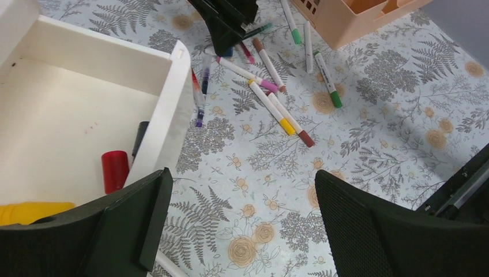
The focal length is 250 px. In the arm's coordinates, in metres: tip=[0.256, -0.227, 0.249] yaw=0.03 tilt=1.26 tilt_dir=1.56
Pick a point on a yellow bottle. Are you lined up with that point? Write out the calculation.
Yellow bottle: pixel (24, 213)
Where the gripper would land if it went straight down: (224, 213)
Error right in the image ≈ -0.159 m
Error up in the image ≈ -0.019 m
Image right, in the arm's axes = (cos(yaw), sin(yaw)) = (cos(0.03), sin(0.03)) = (1.000, 0.030)
Image up, in the arm's axes = (-sin(yaw), cos(yaw)) = (-0.030, 1.000)
Move = error right · image right + error up · image up = -0.159 · (1.000, 0.030) + (-0.019) · (-0.030, 1.000) = (-0.158, -0.024) m
Goal = tip + move = (0.256, -0.227) + (-0.158, -0.024) = (0.098, -0.251) m
Distance to move = √((-0.158)² + (-0.024)²) = 0.160 m
Lined up (within 0.02 m)? 0.160 ≥ 0.02, so no
